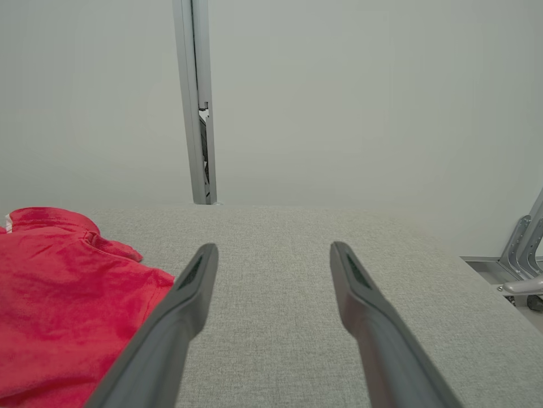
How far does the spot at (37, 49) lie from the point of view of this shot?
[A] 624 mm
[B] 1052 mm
[A] 624 mm
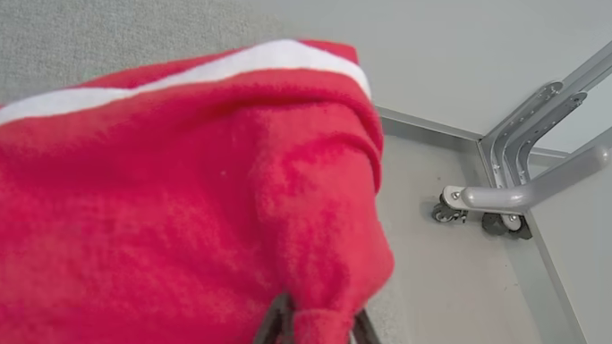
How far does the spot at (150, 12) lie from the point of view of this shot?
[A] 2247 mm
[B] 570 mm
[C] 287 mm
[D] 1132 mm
[C] 287 mm
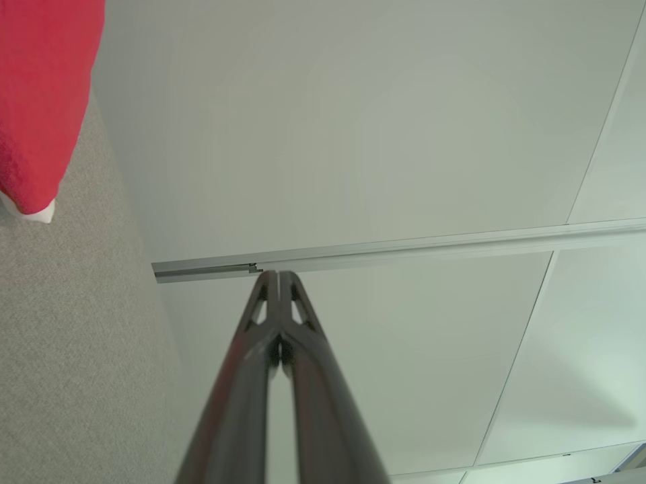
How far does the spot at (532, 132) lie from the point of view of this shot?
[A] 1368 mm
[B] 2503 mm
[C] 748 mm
[C] 748 mm
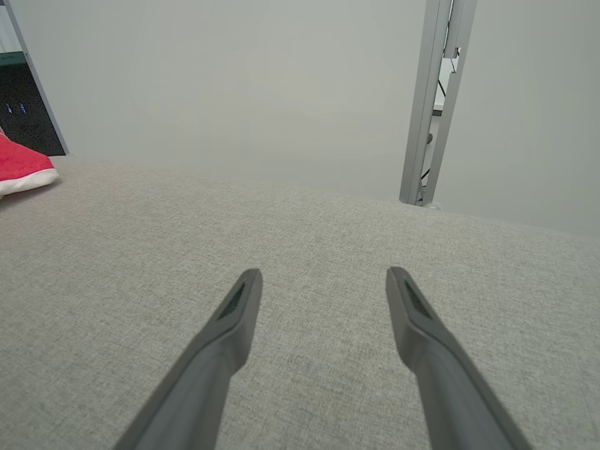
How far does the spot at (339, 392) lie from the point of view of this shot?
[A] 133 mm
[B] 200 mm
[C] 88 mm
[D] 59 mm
[A] 133 mm
